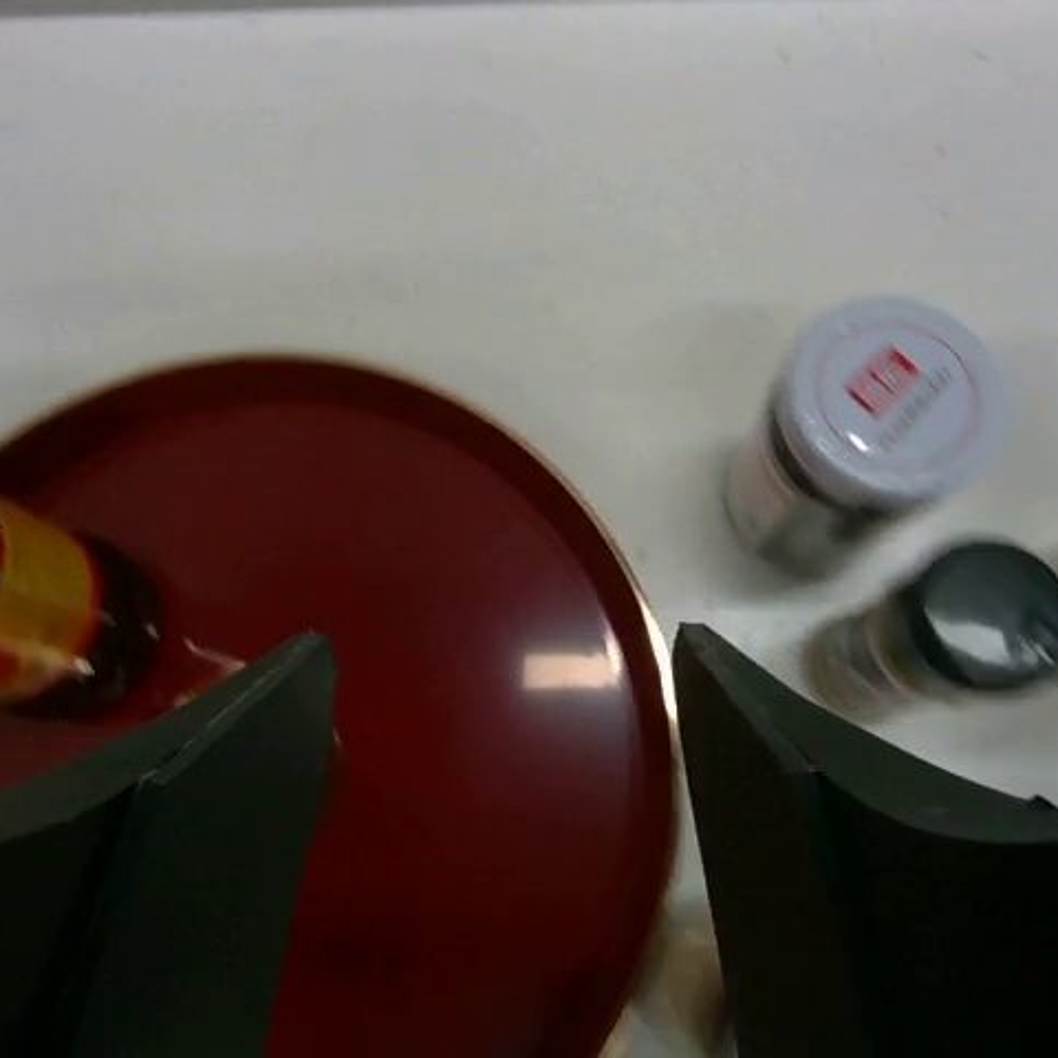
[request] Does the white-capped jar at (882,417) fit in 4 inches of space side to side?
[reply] yes
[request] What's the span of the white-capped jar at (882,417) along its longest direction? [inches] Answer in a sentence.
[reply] Tip to tip, the white-capped jar at (882,417) measures about 4 inches.
